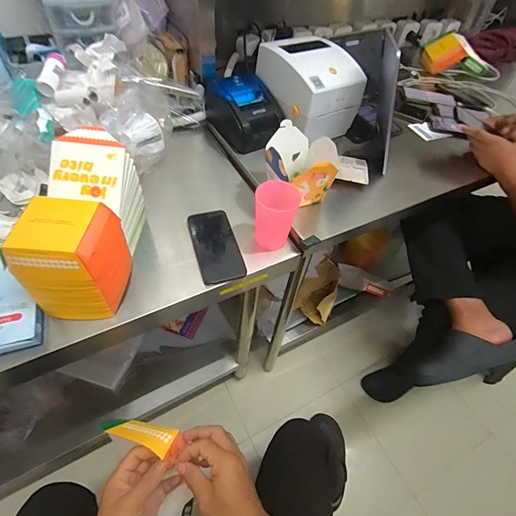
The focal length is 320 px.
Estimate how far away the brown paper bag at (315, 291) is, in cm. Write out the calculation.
Edges: (332, 261), (308, 319)
True span ≈ 23.9 cm
Span in pixels = √((332 − 308)² + (319 − 261)²) = 63 px
Distance from the camera = focal length × true span / span in pixels = 320 × 23.9 / 63 = 121.4 cm
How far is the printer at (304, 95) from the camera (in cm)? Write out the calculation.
Edges: (255, 73), (364, 73)
True span ≈ 26.8 cm
Span in pixels = 364 − 255 = 109 px
Distance from the camera = focal length × true span / span in pixels = 320 × 26.8 / 109 = 78.7 cm
